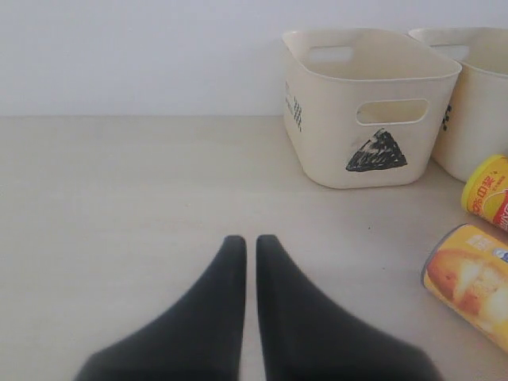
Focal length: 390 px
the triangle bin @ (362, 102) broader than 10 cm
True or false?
True.

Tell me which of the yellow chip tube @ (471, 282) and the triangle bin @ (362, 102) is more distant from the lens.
It's the triangle bin.

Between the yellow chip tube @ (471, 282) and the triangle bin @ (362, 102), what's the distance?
19.5 cm or so.

